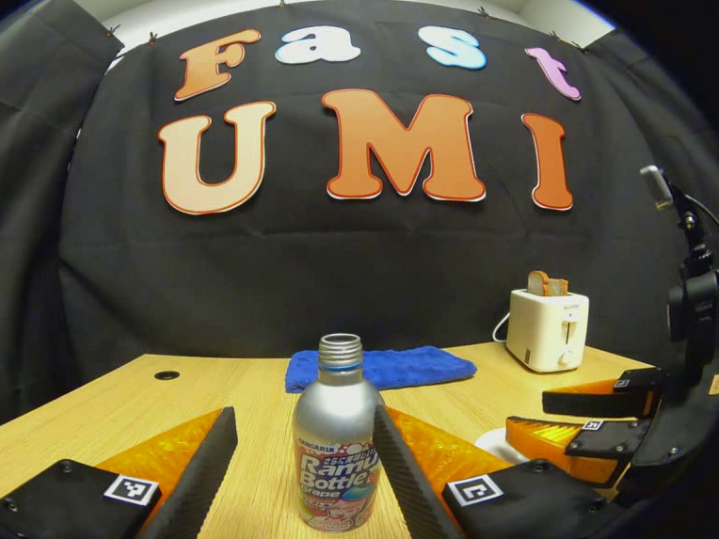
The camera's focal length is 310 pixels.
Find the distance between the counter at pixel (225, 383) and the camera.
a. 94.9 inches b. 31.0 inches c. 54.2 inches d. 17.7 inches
d. 17.7 inches
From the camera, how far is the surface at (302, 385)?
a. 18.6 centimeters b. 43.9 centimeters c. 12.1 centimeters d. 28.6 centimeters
b. 43.9 centimeters
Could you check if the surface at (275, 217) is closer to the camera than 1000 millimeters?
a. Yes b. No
a. Yes
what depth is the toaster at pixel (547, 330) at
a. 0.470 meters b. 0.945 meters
a. 0.470 meters
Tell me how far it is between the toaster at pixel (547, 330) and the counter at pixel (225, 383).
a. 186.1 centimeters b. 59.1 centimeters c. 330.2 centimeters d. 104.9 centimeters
b. 59.1 centimeters
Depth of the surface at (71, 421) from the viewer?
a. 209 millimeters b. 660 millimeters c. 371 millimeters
a. 209 millimeters
